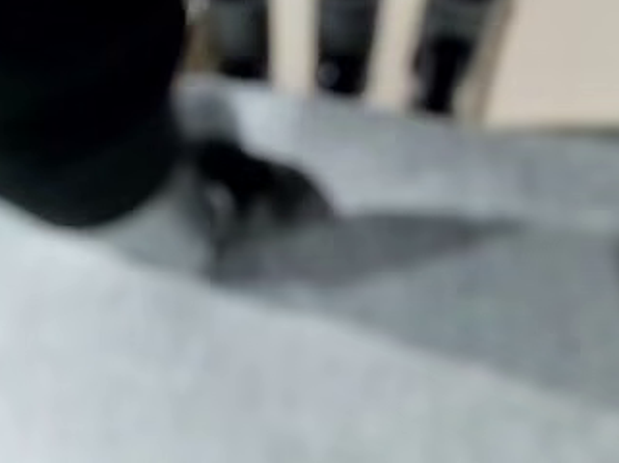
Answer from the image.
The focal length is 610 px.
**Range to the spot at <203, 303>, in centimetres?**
10.9 cm

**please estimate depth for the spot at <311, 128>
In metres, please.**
0.115 m

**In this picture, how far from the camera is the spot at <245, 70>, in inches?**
5.0 in

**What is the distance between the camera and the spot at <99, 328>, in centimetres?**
10.9 cm

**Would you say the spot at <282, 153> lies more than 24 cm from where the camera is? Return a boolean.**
False

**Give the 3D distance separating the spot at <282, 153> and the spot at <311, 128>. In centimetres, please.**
0.7 cm

